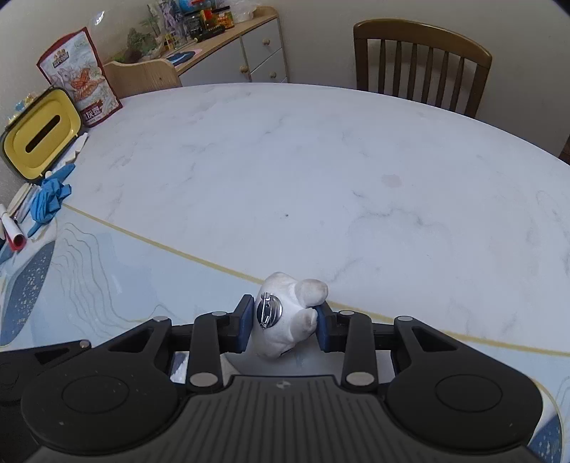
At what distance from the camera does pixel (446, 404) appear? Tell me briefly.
4.2 cm.
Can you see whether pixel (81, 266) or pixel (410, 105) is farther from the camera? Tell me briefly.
Pixel (410, 105) is further.
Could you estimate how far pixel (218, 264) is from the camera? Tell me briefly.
Somewhere near 21.4 cm.
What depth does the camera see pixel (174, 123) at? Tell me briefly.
It's roughly 36.1 cm from the lens.
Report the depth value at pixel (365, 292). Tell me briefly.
It's about 18.3 cm away.
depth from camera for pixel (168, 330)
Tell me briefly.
It's roughly 8.3 cm from the lens.
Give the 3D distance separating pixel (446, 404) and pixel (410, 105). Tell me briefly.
Best guess: 36.8 cm.
